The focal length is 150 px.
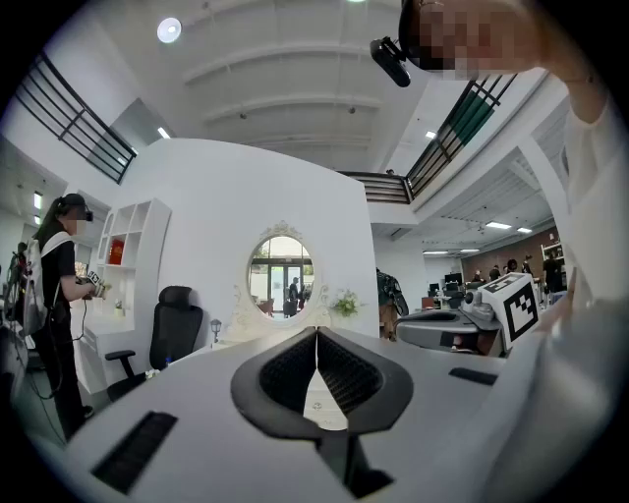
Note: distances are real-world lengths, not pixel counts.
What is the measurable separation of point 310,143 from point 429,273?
21.610 ft

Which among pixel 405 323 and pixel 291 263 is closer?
pixel 405 323

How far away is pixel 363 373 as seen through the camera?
0.059 metres

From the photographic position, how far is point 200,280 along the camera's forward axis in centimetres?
100.9

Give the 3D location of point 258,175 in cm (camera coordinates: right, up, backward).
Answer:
(-50.2, 69.9, -123.8)

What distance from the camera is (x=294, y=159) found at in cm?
130.3

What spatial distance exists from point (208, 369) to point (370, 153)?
226.59 inches

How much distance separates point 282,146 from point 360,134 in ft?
8.572

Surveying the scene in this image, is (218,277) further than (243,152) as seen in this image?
No

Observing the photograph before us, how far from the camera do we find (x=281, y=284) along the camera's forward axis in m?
0.992

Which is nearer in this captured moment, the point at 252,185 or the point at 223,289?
the point at 223,289

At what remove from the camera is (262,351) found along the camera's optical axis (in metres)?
0.077

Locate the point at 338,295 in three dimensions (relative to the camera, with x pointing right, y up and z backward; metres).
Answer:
(0.168, -0.297, -0.958)

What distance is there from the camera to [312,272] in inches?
40.01

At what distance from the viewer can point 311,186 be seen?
1.192m

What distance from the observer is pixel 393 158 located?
13.079 ft

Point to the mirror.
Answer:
(282, 276)

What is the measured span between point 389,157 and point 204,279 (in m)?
5.446
